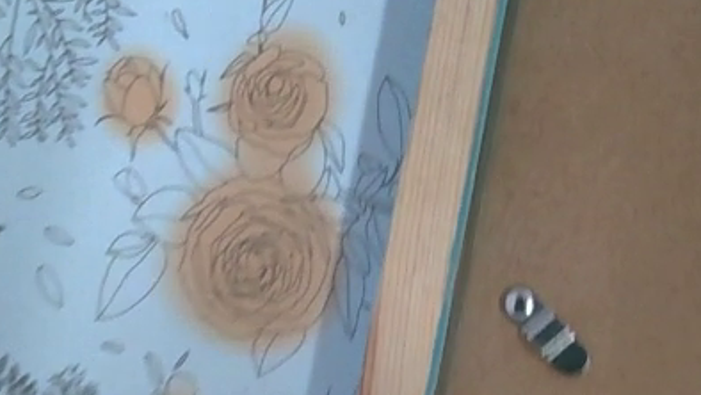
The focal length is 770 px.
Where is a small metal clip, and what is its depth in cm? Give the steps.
Location: (545, 331)
Opposite edges: (506, 292), (584, 370)
Size in the image = √((584 − 506)² + (370 − 292)²) = 110 px
Real size ≈ 2.4 cm
Distance from the camera = focal length × real size / size in the image = 770 × 2.4 / 110 = 16.8 cm
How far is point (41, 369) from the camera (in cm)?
20.1
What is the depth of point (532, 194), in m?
0.170
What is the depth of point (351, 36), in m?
0.192
